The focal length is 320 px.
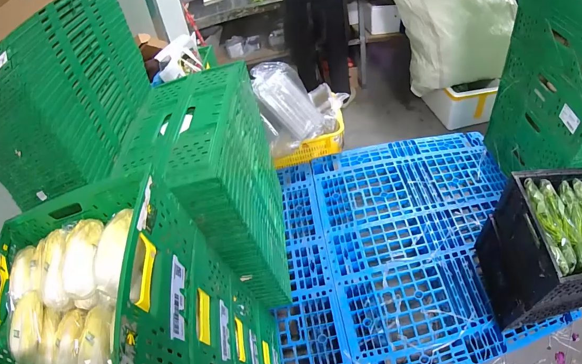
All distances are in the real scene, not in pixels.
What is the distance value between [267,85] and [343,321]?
1.072m

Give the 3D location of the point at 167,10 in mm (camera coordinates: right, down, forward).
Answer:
(-743, -950, 1534)

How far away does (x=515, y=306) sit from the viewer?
0.801m

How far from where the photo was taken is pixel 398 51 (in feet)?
6.756

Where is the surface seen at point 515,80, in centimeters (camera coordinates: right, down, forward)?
(96.0, -49.4, 113.8)

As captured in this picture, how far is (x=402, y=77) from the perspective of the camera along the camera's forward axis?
2040mm

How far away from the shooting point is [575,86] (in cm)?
75.7

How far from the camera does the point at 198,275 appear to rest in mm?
672

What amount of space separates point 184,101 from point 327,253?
0.816m

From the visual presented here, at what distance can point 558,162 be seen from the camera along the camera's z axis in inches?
36.86

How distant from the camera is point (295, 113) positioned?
150.0 cm

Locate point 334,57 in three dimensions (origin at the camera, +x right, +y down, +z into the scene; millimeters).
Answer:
(223, -742, 1807)

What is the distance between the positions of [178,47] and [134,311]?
48.52 inches

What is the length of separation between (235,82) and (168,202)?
0.532 metres

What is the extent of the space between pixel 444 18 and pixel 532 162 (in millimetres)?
897

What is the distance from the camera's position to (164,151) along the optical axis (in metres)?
0.867

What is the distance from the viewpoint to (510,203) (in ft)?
2.791
